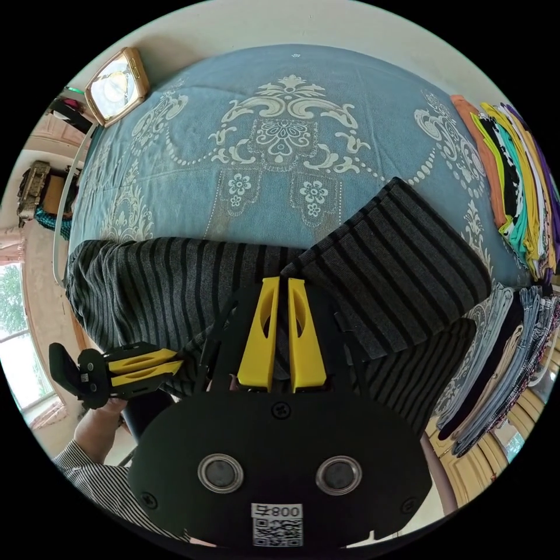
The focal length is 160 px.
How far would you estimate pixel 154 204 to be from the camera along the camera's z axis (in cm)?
25.5

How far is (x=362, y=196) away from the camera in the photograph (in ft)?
0.656

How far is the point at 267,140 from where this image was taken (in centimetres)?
20.9

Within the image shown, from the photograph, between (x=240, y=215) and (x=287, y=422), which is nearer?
(x=287, y=422)

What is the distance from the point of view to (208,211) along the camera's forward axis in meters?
0.238

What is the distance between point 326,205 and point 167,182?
30.5cm

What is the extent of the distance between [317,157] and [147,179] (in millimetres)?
362

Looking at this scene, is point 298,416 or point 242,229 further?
point 242,229

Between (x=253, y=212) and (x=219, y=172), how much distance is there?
0.101 metres

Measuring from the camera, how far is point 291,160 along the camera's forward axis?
0.208 meters

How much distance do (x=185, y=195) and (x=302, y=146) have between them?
0.215 m

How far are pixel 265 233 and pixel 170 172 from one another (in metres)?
0.250

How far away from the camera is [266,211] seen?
223 millimetres

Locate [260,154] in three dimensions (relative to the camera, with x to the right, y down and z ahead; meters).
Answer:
(-0.029, -0.211, 0.214)

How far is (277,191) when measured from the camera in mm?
218

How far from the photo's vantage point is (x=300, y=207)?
0.707 feet

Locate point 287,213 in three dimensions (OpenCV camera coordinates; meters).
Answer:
(0.013, -0.103, 0.219)

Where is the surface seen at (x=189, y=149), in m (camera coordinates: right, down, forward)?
(-0.178, -0.272, 0.230)

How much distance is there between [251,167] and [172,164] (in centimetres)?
18.4

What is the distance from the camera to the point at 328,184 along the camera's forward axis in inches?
8.09
